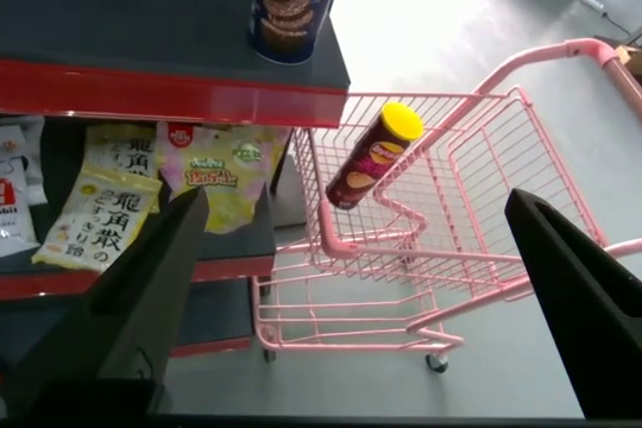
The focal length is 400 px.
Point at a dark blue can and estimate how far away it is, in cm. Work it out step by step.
Position in the image: (285, 19)
Edge pixels: (249, 32), (319, 32)
Size in pixels = 319 - 249 = 70 px
Actual size ≈ 6.2 cm
Depth = focal length · actual size / size in pixels = 400 · 6.2 / 70 = 35.4 cm
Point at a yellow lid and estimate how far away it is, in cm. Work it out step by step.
Position in the image: (402, 120)
Edge pixels: (385, 104), (418, 137)
Size in pixels = √((418 - 385)² + (137 - 104)²) = 47 px
Actual size ≈ 6.5 cm
Depth = focal length · actual size / size in pixels = 400 · 6.5 / 47 = 55.3 cm
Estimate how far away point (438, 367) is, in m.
1.207
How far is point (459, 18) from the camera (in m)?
2.348
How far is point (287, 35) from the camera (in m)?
0.337
